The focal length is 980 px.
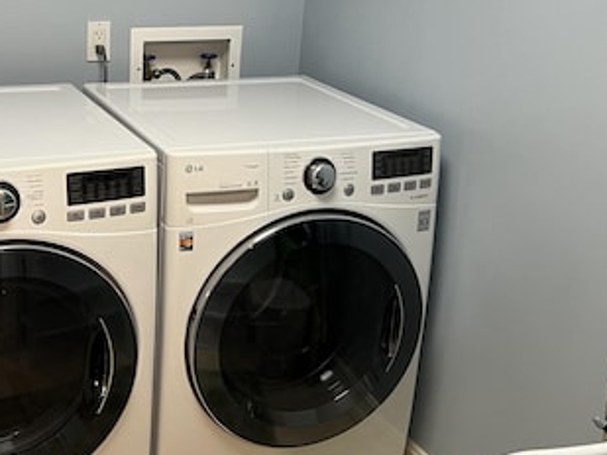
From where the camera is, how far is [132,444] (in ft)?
6.60

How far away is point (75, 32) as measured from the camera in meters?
2.38

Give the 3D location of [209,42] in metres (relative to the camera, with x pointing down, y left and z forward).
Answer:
(-0.50, 0.25, 2.58)

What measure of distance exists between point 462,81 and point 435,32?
141 millimetres

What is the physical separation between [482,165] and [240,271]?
0.57m

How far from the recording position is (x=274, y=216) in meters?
1.95

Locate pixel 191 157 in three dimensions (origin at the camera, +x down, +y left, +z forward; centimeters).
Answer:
(-13, 21, 183)

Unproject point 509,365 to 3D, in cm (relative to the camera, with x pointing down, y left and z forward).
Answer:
(29, -43, 214)

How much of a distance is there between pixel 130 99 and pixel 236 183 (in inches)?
19.0

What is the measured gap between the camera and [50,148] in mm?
1794

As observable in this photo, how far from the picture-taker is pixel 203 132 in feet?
6.50

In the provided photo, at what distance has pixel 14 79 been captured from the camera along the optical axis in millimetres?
2357

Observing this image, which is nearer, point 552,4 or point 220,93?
point 552,4

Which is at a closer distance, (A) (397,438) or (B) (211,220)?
(B) (211,220)

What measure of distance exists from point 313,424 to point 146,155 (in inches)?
28.8

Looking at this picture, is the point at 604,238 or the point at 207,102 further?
the point at 207,102

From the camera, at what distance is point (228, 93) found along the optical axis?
2.37m

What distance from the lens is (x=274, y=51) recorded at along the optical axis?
269 centimetres

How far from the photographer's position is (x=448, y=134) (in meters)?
2.21

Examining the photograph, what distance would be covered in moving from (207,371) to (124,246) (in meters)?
0.33

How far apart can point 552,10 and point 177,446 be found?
1.15m
